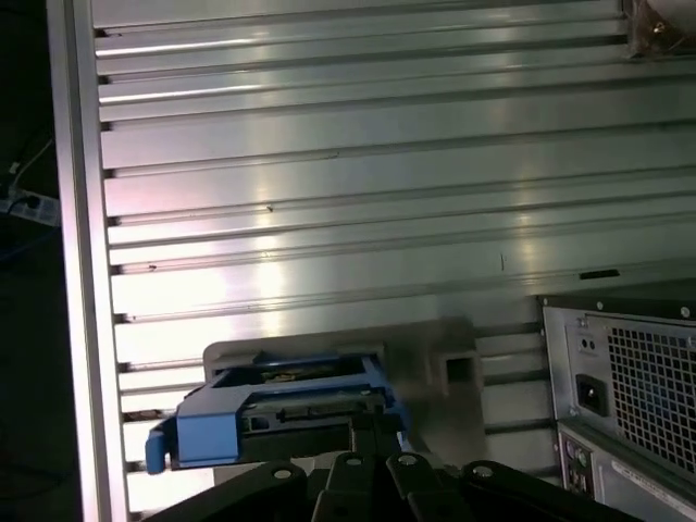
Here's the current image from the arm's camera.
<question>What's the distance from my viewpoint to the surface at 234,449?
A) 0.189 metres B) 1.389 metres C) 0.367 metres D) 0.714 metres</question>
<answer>A)</answer>
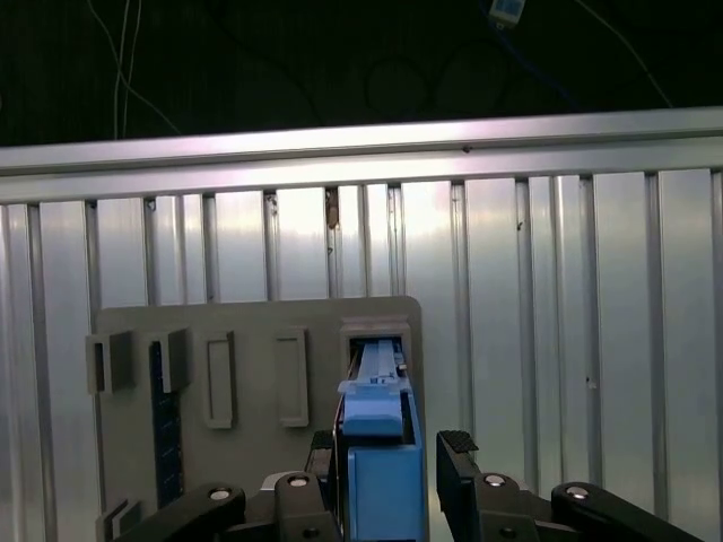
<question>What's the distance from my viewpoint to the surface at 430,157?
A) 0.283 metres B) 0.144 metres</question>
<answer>A)</answer>
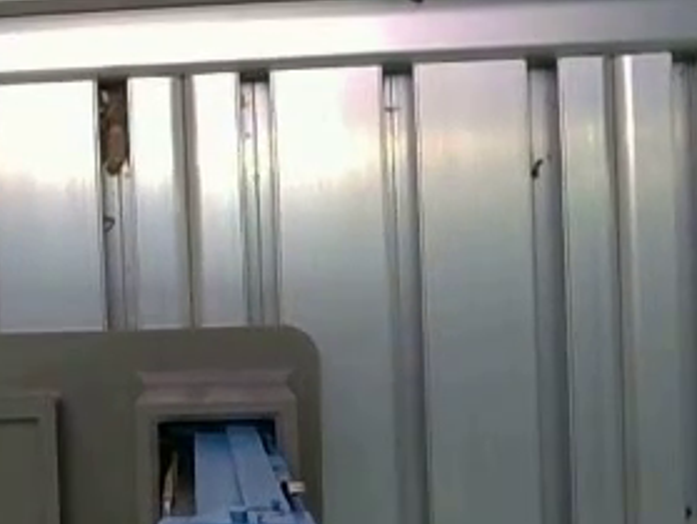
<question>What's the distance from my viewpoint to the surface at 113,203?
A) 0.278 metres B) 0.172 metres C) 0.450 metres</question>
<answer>A)</answer>
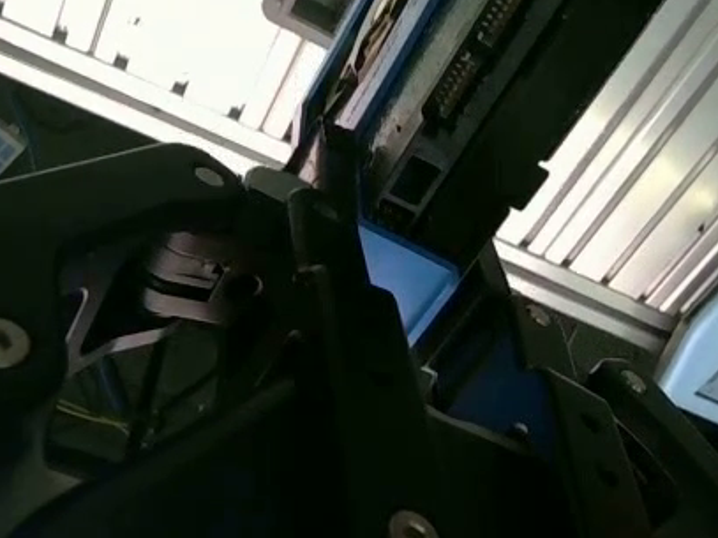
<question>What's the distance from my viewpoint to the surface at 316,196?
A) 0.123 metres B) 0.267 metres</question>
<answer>A)</answer>
